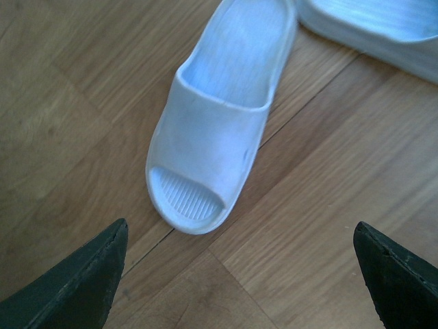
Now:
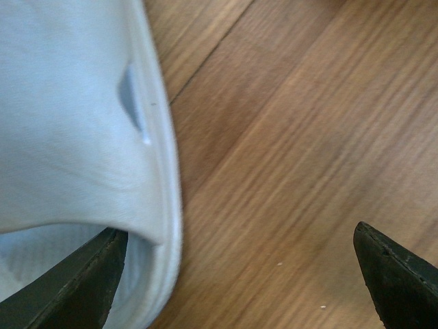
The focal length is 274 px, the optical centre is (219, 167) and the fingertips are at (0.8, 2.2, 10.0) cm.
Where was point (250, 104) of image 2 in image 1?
[327, 129]
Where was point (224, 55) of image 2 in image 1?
[317, 102]
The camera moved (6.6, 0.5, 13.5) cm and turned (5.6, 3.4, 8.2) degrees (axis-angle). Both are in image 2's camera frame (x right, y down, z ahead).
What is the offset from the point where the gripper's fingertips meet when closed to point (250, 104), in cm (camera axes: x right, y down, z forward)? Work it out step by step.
Match in image 1: (327, 129)
Lens distortion: small
Corrected for the turn = (327, 129) rotated by (-5.6, -3.4, -8.2) degrees = (303, 143)
Shift in x = 303 − 250 = 53 px
Pixels from centre = 303 − 219 = 84 px
Depth = (focal length × move right − pixels from centre × move ahead) / shift = (274 × 6.6 − 84 × 13.5) / 53 = (1808.4 − 1134) / 53 = 674.4 / 53 = 12.7 cm
Right of the camera = (x − centre x) × depth / focal length = (250 − 219) × 12.7 / 274 = 1.4 cm
Down from the camera = (y − centre y) × depth / focal length = (104 − 167) × 12.7 / 274 = -2.9 cm
Offset = (right, down, depth) − fingertips = (1.4, -2.9, 12.7) − (0.8, 2.2, 10.0) = (0.6, -5.1, 2.7) cm
Between the fingers? no
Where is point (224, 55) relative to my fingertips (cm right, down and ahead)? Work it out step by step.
Match in image 1: (317, 102)
Lens distortion: small
Corrected for the turn = (317, 102) rotated by (-5.6, -3.4, -8.2) degrees = (289, 119)
Shift in x = 289 − 224 = 65 px
Pixels from centre = 289 − 219 = 70 px
Depth = (focal length × move right − pixels from centre × move ahead) / shift = (274 × 6.6 − 70 × 13.5) / 65 = (1808.4 − 945) / 65 = 863.4 / 65 = 13.3 cm
Right of the camera = (x − centre x) × depth / focal length = (224 − 219) × 13.3 / 274 = 0.2 cm
Down from the camera = (y − centre y) × depth / focal length = (55 − 167) × 13.3 / 274 = -5.4 cm
Offset = (right, down, depth) − fingertips = (0.2, -5.4, 13.3) − (0.8, 2.2, 10.0) = (-0.6, -7.6, 3.3) cm
Between the fingers? no
